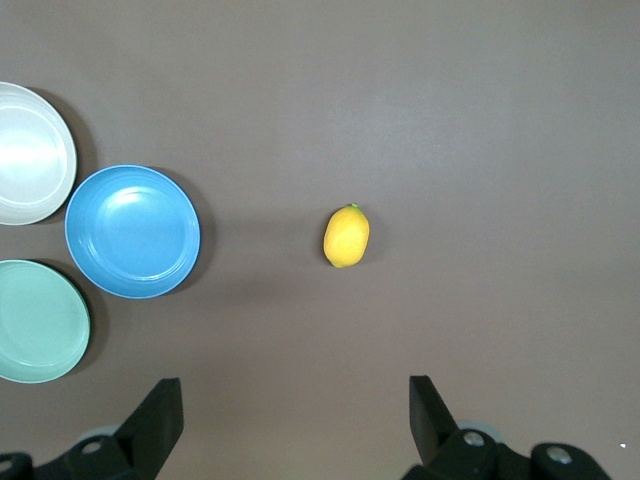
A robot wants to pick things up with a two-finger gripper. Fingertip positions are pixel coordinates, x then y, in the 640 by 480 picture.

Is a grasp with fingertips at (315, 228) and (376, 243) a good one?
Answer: Yes

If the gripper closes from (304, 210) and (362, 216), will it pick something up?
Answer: No

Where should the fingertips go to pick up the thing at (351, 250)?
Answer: [[319, 229], [372, 243]]

